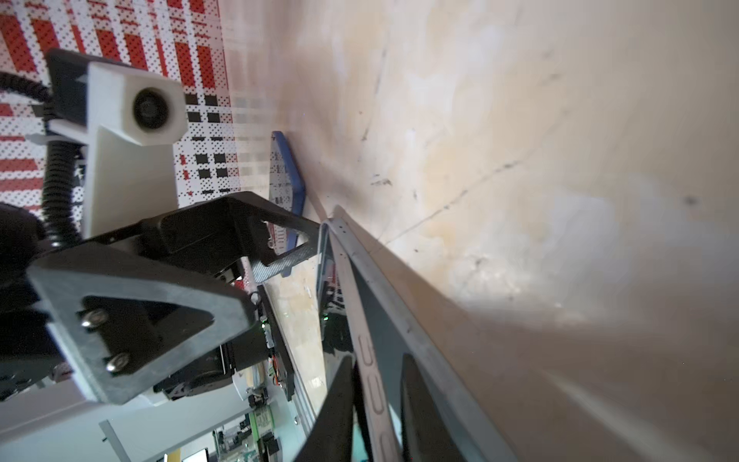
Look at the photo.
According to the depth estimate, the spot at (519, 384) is seventy-six millimetres from the camera.
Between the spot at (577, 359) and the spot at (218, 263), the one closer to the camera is the spot at (577, 359).
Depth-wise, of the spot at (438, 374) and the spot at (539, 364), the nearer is the spot at (539, 364).
